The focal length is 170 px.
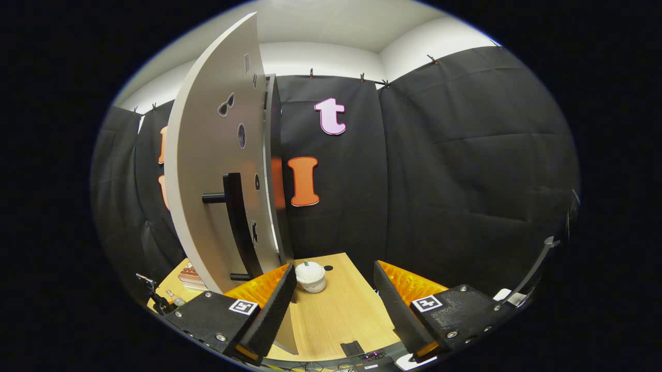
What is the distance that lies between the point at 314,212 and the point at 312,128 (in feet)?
1.242

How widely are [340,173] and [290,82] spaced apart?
0.512 metres

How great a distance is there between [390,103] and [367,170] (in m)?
0.410

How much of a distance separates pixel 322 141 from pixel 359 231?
477mm

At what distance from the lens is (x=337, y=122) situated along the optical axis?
0.644 metres

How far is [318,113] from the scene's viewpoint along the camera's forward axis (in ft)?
1.997

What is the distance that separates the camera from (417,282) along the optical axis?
8.0 cm

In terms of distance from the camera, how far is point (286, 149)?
0.585m

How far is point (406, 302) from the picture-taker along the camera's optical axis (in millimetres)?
64

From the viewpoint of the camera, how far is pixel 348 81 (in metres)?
0.642

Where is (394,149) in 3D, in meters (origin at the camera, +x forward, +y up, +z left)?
(0.703, 0.215, -0.291)

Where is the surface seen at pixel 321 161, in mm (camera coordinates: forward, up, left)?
(641, 128, 39)

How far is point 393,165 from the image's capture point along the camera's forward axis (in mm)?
723

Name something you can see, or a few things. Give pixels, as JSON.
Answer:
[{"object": "dark bar handle", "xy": [235, 227]}, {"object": "lid", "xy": [310, 276]}, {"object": "cabinet door", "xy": [217, 154]}, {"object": "tabletop", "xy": [336, 310]}]

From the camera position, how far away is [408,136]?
0.629 m
